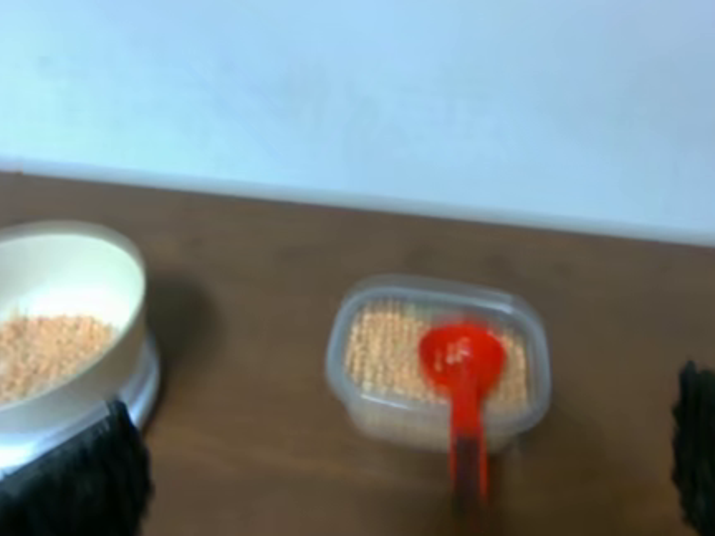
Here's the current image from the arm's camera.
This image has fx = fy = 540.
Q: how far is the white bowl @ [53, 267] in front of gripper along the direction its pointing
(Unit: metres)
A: 0.304 metres.
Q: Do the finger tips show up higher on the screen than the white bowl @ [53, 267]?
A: No.
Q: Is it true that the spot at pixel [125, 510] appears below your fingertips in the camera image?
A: Yes.
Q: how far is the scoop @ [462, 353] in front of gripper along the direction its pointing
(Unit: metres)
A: 0.269 metres.
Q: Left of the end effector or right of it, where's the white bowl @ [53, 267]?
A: Left.
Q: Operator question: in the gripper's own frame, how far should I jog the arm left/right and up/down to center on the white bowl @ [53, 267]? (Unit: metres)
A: Left: 0.268 metres, down: 0.120 metres.
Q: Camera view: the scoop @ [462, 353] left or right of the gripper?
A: Right.
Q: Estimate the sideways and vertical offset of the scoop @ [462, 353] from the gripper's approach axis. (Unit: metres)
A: Right: 0.055 metres, down: 0.175 metres.
